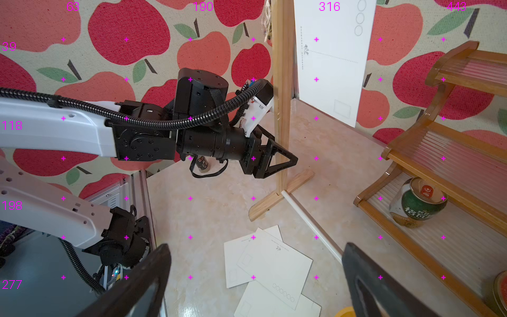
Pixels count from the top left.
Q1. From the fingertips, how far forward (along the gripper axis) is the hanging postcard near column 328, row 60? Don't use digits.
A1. Sixteen centimetres.

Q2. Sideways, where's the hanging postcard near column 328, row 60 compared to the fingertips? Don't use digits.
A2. Eight centimetres right.

